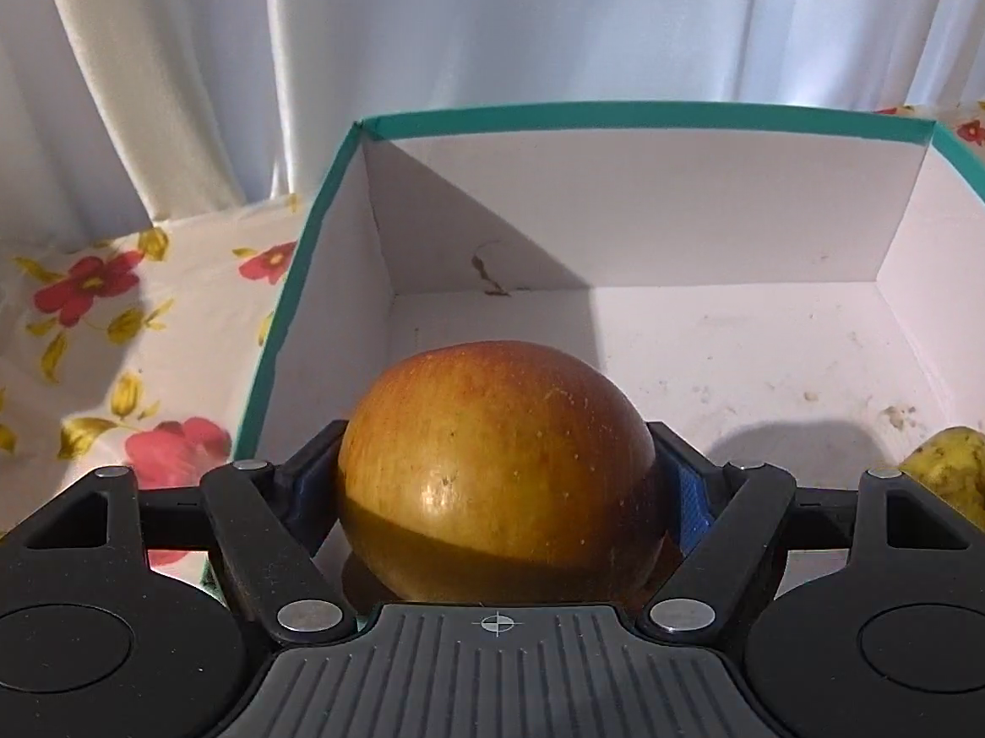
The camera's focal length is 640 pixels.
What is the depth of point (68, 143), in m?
0.375
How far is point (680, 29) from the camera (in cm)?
39.0
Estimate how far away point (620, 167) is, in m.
0.283
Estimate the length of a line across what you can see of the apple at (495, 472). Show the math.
Real size ≈ 5.7 cm
Edges: (338, 476), (659, 468)
Size in the image = √((659 − 338)² + (476 − 468)²) = 321 px
